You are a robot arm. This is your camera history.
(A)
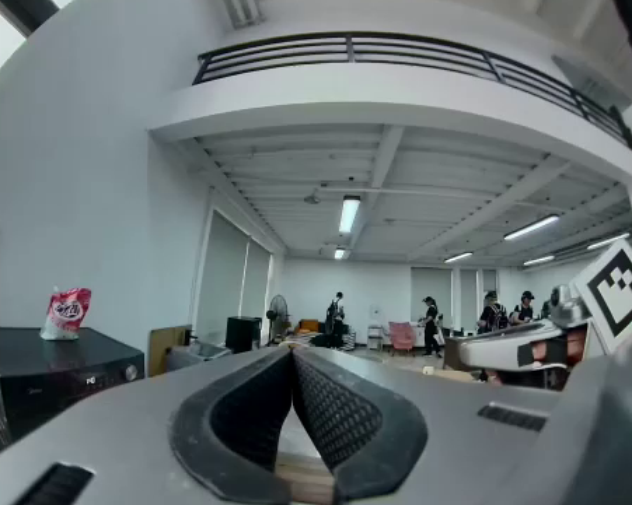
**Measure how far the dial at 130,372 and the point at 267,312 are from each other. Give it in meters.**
3.50 metres

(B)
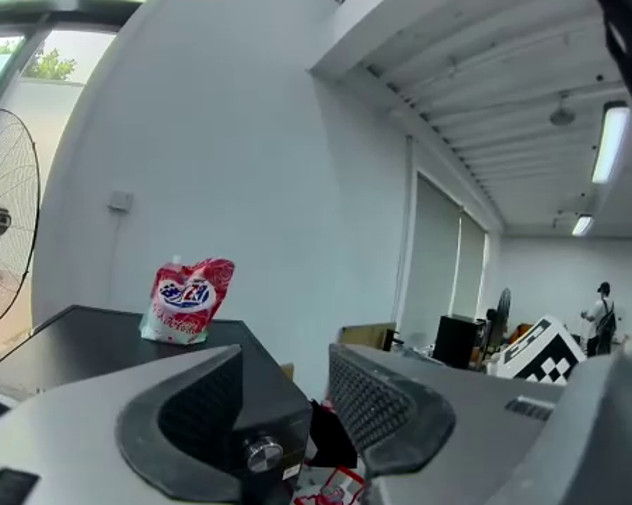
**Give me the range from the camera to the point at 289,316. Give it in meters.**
1.18 metres

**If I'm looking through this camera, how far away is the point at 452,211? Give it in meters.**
2.98 metres

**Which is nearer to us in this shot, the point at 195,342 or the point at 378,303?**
The point at 195,342

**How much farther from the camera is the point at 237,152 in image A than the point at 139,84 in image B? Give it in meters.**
1.51 metres

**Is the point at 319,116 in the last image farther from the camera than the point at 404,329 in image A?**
No

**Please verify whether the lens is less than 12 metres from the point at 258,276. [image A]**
Yes

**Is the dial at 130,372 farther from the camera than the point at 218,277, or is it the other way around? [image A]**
The point at 218,277

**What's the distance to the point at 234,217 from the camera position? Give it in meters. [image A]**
3.46 metres

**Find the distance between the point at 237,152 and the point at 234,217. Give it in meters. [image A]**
1.52 metres

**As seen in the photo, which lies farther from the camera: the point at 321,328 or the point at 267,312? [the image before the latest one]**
The point at 321,328

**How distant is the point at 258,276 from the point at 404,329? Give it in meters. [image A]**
4.29 metres

